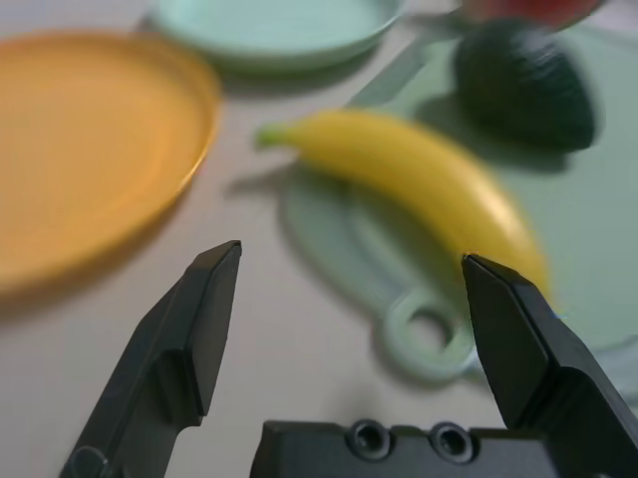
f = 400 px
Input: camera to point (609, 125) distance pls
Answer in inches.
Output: The camera is 9.9 inches from point (609, 125).
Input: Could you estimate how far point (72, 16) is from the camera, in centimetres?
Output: 32.7 centimetres from the camera.
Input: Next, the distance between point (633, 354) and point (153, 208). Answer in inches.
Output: roughly 8.7 inches
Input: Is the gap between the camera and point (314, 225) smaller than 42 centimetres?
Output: yep
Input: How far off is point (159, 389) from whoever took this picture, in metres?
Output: The depth is 0.078 metres.
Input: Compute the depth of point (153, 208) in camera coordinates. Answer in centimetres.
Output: It's 18.6 centimetres away.
